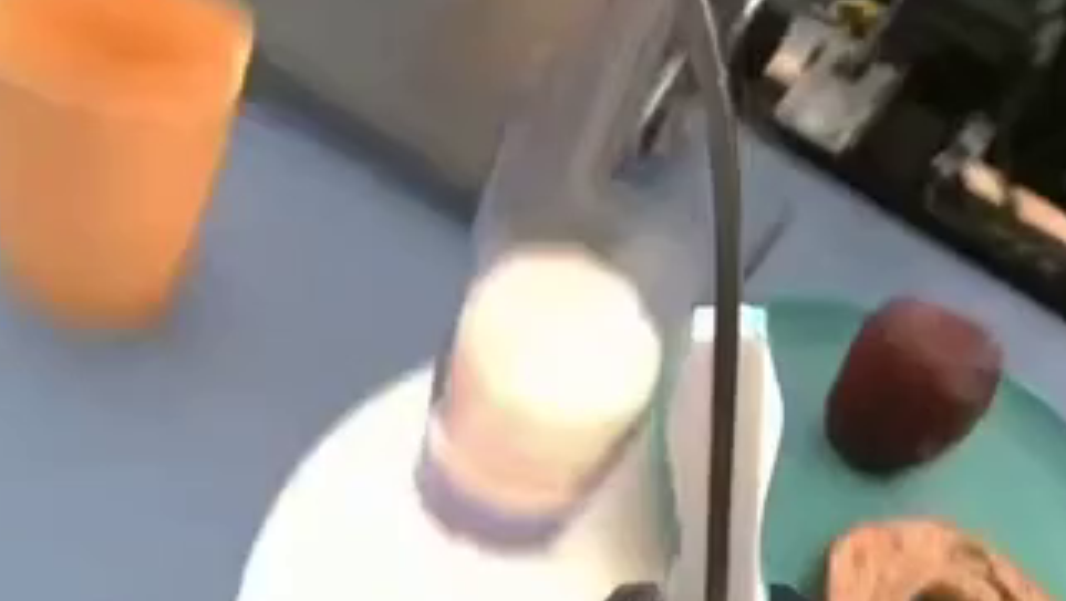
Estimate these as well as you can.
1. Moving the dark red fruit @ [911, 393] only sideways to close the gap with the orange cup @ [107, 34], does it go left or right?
Left.
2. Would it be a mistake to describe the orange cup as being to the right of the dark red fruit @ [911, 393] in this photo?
Yes.
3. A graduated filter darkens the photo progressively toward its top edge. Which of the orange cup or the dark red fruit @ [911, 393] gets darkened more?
The orange cup.
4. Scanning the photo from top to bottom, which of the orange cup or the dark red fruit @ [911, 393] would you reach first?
The orange cup.
